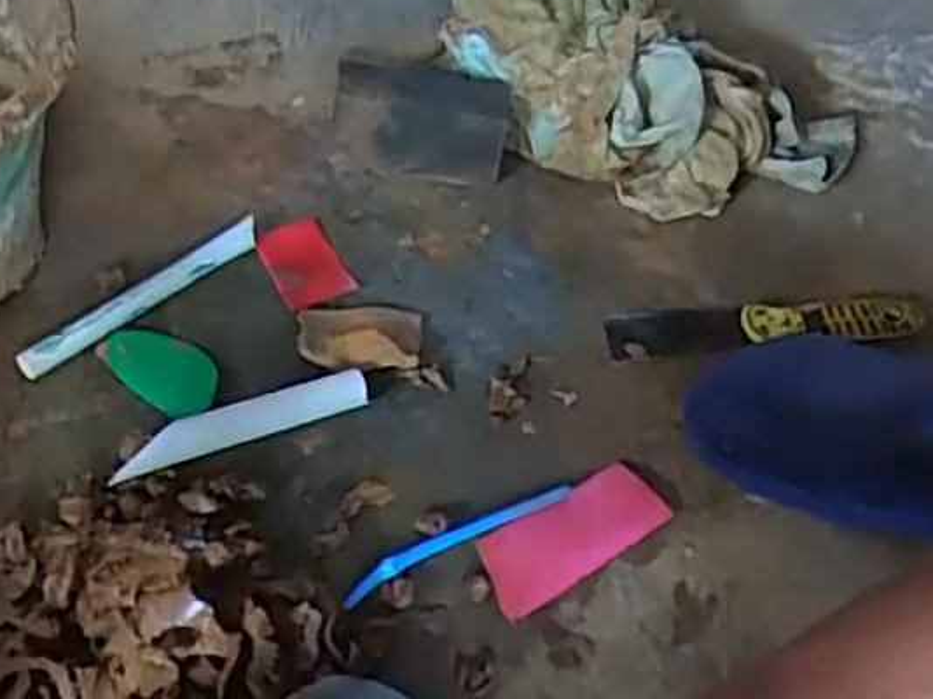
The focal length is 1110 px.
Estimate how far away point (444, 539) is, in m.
0.577
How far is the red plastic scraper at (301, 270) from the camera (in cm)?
72.0
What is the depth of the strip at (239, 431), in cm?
61.3
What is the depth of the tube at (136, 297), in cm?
68.8
